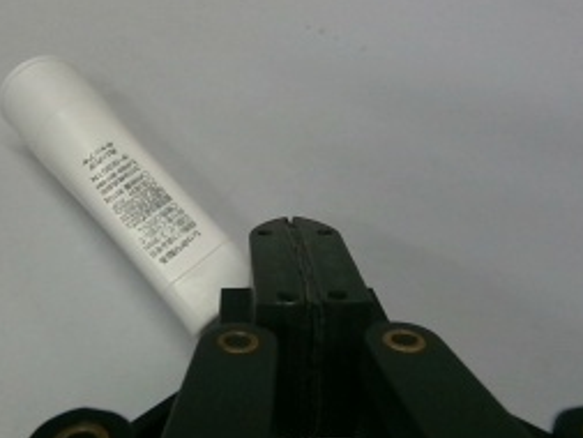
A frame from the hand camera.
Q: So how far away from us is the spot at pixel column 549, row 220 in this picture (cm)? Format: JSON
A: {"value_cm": 13.2}
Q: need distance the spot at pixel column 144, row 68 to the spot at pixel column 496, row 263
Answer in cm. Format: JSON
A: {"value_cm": 11.9}
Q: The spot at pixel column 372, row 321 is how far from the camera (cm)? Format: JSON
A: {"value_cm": 7.7}
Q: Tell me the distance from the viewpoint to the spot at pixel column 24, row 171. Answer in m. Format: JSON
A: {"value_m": 0.141}
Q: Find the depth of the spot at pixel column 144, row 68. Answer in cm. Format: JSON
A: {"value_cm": 16.0}
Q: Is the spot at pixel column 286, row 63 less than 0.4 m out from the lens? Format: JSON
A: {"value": true}
